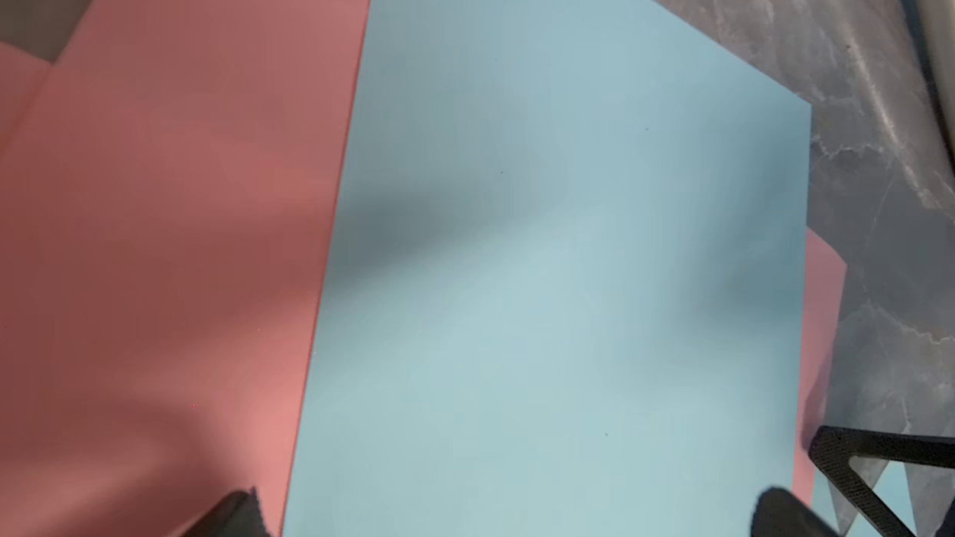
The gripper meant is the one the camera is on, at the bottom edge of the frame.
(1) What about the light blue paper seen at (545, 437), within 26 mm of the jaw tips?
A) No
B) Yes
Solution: A
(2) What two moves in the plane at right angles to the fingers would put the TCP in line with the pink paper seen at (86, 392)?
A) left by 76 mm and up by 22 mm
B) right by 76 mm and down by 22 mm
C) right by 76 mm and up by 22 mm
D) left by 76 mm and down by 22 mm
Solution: A
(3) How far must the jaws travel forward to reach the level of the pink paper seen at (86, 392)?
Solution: 7 mm
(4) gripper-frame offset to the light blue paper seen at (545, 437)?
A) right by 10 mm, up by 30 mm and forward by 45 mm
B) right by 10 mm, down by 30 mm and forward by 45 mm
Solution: B
